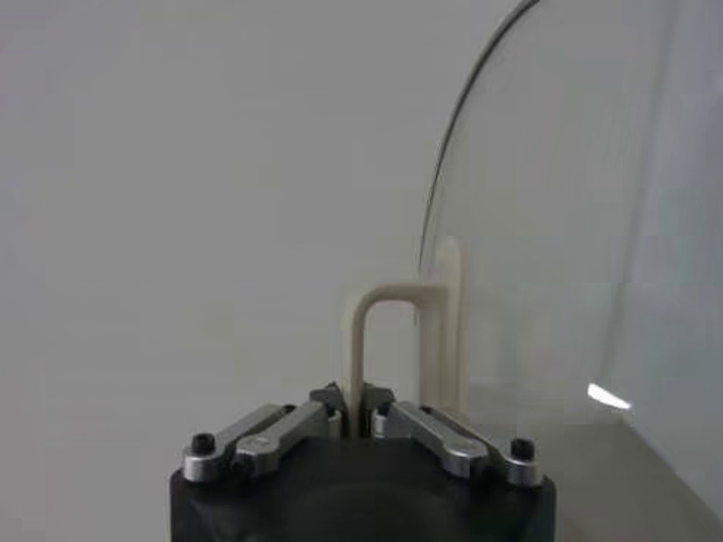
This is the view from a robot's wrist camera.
[request] How far back from the lens is the spot at pixel (114, 53)? (Unit: inches) Tell me briefly.
[reply] 24.2 inches, roughly.
[request] How far back from the lens is the spot at pixel (134, 348)? (Unit: inches) Tell me briefly.
[reply] 26.5 inches, roughly.
[request] How far back from the lens is the spot at pixel (239, 360)? (Unit: inches) Tell me briefly.
[reply] 26.1 inches, roughly.
[request] How far back from the lens is the spot at pixel (181, 28)? (Unit: inches) Tell me briefly.
[reply] 23.7 inches, roughly.
